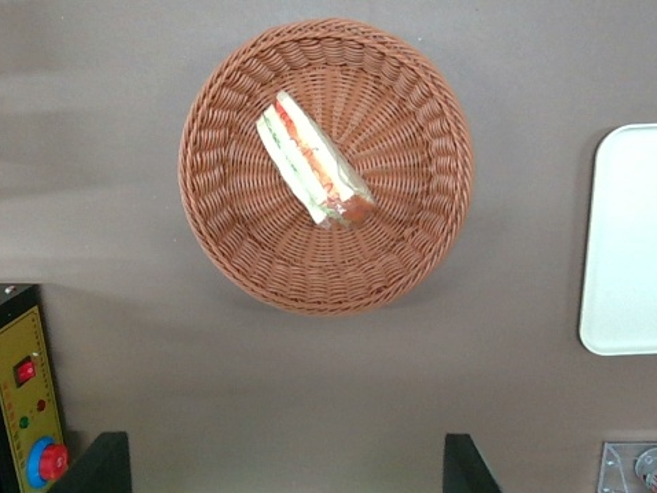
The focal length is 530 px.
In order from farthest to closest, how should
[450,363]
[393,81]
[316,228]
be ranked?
1. [450,363]
2. [316,228]
3. [393,81]

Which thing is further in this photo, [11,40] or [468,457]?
[11,40]

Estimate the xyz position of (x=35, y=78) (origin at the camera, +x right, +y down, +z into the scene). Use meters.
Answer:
(-0.314, -0.179, 0.576)

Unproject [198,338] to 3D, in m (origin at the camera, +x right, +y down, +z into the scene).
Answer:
(-0.159, 0.113, 0.648)

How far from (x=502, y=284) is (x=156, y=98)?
43.9 cm

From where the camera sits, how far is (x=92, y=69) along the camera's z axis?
0.572 meters

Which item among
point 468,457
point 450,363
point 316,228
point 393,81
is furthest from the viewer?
point 450,363

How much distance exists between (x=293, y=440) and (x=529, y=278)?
14.10 inches

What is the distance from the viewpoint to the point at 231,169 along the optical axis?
0.582 meters

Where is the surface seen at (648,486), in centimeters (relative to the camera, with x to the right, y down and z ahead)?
(41.2, 31.0, 66.8)

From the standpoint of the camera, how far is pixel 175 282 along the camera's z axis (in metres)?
0.630

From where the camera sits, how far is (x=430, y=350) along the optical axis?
0.642m

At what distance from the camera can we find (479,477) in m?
0.118

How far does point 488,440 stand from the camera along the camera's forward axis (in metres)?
0.671

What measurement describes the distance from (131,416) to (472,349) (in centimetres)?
44.2

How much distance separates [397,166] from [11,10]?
0.431 metres

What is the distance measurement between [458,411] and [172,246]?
405 millimetres

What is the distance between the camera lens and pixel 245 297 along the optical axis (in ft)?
2.074

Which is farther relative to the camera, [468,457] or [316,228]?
[316,228]

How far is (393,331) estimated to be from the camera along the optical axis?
637 mm

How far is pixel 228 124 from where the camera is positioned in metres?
0.560

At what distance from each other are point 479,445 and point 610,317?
0.748 ft

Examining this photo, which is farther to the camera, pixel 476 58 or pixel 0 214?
pixel 0 214
